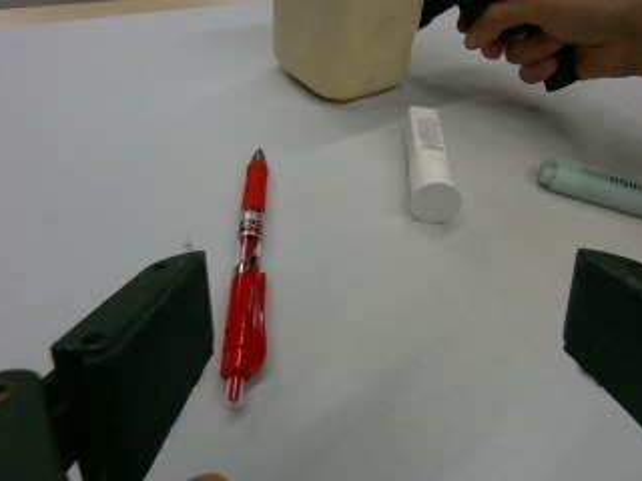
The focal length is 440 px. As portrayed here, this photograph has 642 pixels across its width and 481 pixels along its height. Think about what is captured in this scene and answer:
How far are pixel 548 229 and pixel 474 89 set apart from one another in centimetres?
16.7

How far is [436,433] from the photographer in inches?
6.00

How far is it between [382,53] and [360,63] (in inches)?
0.74

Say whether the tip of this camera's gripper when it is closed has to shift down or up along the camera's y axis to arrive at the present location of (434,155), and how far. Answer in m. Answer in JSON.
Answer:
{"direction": "up", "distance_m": 0.055}

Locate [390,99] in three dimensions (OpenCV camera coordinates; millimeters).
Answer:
(53, -107, 327)

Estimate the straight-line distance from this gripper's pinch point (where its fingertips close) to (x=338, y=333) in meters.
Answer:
0.07

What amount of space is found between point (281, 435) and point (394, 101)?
25.4 centimetres

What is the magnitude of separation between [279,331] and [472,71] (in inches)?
12.35

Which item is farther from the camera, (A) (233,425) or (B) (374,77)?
(B) (374,77)

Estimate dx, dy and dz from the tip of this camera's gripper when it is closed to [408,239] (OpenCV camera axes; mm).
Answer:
(26, -8, 108)

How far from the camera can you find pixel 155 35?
367 millimetres

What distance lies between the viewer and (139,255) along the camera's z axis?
200mm

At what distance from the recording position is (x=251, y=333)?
16.7 cm

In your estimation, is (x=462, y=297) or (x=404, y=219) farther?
(x=404, y=219)

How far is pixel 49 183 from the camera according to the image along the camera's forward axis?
22.9 cm

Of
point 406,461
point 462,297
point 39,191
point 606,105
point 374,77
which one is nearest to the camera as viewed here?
point 406,461

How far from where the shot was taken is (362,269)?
20.5cm

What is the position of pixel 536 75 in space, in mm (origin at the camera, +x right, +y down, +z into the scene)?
(153, -117, 296)

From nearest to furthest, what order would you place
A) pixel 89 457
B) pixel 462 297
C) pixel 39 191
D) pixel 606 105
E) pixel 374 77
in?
pixel 89 457, pixel 462 297, pixel 39 191, pixel 374 77, pixel 606 105

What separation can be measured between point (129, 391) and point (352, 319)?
0.12m

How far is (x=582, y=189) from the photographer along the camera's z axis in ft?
0.82

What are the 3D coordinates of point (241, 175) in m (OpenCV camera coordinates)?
(-0.043, -0.036, 0.247)

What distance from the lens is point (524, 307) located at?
7.70 inches

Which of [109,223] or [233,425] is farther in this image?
[109,223]

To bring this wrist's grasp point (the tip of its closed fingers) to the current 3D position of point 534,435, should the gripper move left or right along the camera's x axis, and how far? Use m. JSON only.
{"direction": "right", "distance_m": 0.060}

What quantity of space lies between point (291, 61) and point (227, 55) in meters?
0.08

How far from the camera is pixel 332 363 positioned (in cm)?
16.9
